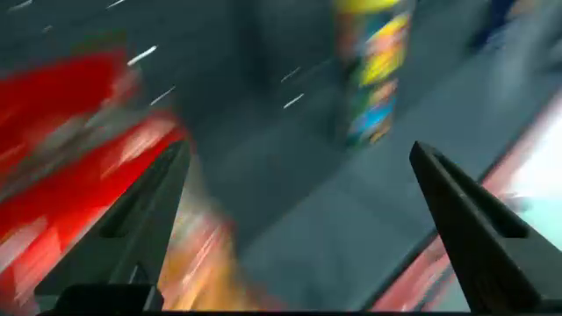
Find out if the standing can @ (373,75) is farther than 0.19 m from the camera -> Yes
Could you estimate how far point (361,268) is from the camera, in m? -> Approx. 0.320 m
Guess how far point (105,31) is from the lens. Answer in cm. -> Approx. 28.6 cm
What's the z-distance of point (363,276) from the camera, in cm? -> Approx. 31.3 cm
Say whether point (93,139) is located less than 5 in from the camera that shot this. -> No
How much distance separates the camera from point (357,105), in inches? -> Approx. 14.4 in
